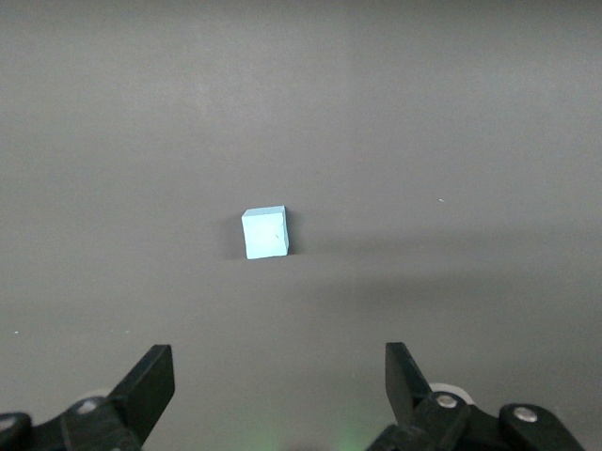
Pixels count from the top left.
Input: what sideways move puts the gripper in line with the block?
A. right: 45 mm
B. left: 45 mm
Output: B.
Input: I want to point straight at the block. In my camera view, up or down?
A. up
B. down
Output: A.
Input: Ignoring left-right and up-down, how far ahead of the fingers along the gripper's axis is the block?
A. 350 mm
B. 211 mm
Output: A.
